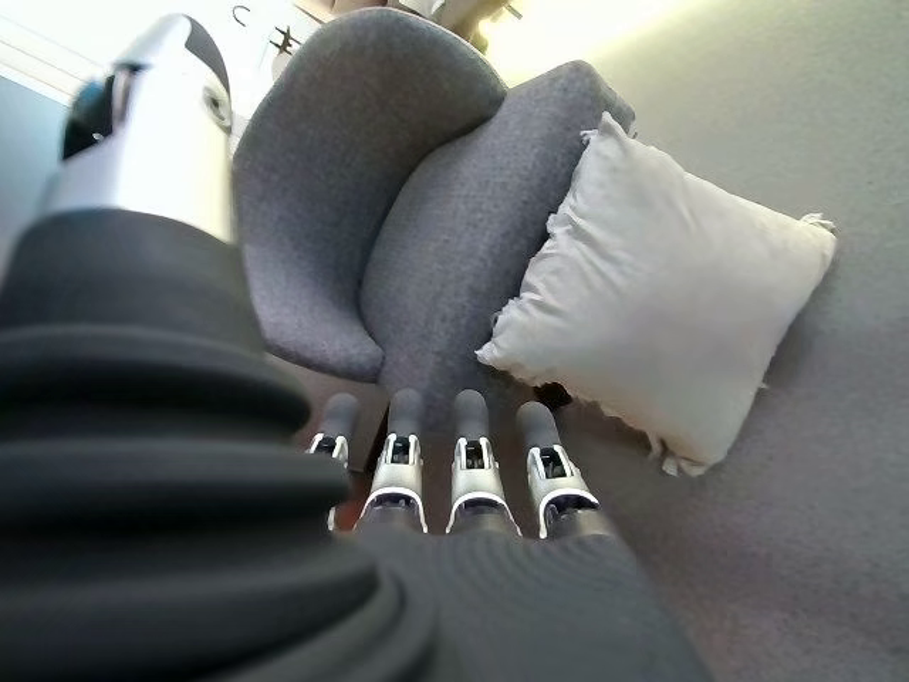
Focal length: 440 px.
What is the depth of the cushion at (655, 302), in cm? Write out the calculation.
Physical span ~ 31.9 cm
Endpoints: (602, 406), (716, 188)
Span in pixels = sqrt((716 - 602)**2 + (406 - 188)**2) = 246 px
Distance from the camera = focal length * physical span / span in pixels = 440 * 31.9 / 246 = 57.1 cm
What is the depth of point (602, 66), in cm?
118.3
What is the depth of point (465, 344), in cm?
65.1
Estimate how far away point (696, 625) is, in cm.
58.7
